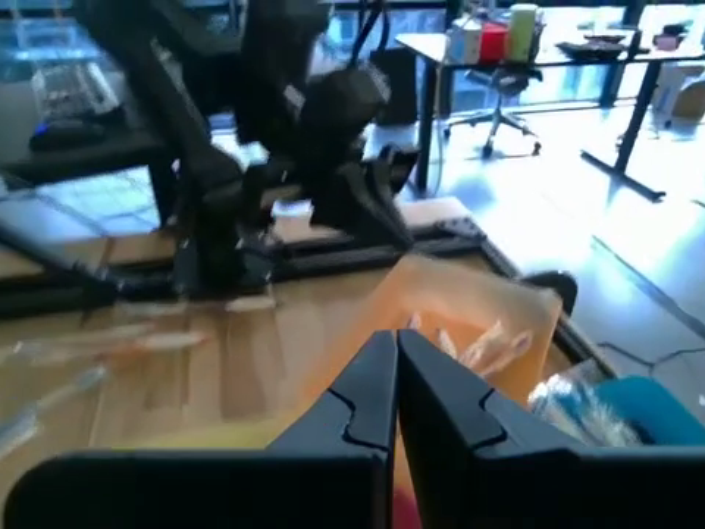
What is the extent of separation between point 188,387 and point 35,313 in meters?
0.241

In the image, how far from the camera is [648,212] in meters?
2.646

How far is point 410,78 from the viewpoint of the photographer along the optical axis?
3.340m

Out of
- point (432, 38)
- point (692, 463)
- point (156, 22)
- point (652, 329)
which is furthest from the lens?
point (432, 38)

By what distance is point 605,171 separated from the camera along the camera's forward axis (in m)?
3.098

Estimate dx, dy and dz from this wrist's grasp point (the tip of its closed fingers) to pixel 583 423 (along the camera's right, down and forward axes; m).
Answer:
(0.174, 0.109, 0.268)

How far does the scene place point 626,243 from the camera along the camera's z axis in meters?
2.366

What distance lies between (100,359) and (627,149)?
10.915 ft

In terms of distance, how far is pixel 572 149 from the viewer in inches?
134.93

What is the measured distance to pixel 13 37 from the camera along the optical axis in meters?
2.951

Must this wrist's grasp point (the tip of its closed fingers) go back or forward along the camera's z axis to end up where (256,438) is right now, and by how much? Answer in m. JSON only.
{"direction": "forward", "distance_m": 0.271}

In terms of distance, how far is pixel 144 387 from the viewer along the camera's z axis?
19.19 inches

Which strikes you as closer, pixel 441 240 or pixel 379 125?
pixel 441 240

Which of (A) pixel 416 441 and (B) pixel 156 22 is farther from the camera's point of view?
(B) pixel 156 22

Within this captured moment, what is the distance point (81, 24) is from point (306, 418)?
0.641 metres

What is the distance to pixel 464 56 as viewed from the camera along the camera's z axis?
2105 mm

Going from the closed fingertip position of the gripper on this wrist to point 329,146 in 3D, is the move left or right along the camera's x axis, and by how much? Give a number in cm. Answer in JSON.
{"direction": "left", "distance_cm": 2.9}

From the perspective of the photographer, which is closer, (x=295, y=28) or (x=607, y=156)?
(x=295, y=28)

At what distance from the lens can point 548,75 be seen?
3747mm

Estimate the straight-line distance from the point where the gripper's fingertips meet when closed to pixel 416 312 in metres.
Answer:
0.474

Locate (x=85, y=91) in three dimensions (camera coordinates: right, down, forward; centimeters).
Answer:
(-58.6, -37.9, 103.9)

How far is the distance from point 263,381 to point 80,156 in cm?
60.9

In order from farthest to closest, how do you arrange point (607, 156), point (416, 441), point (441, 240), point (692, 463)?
point (607, 156), point (441, 240), point (416, 441), point (692, 463)

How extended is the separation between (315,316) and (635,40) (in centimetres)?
255.5

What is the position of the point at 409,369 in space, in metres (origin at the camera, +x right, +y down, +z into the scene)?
(0.010, 0.019, 0.086)

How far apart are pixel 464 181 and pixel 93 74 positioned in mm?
2275

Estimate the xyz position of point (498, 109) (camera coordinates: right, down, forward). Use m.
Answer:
(1.067, -1.131, 3.449)
